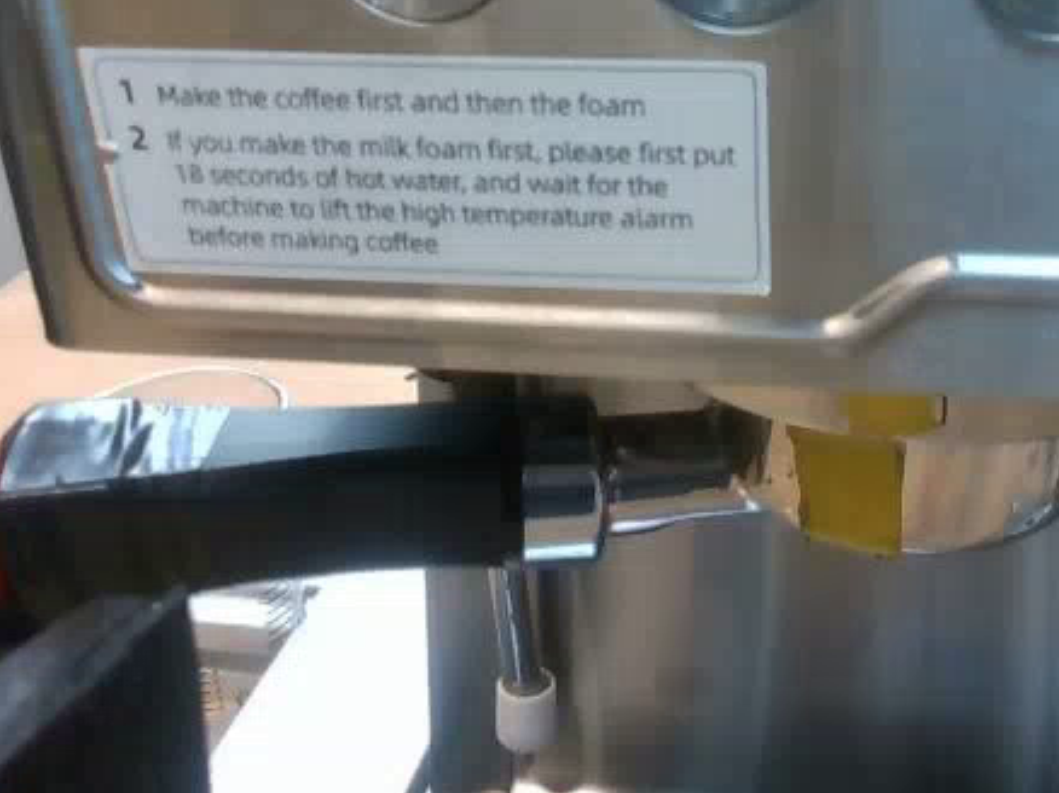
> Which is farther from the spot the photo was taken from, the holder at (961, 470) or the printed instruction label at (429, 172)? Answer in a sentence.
I think the holder.
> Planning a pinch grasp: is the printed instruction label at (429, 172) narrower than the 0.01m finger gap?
no
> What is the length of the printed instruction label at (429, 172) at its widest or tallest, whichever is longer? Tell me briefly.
Around 0.070m, longest side.
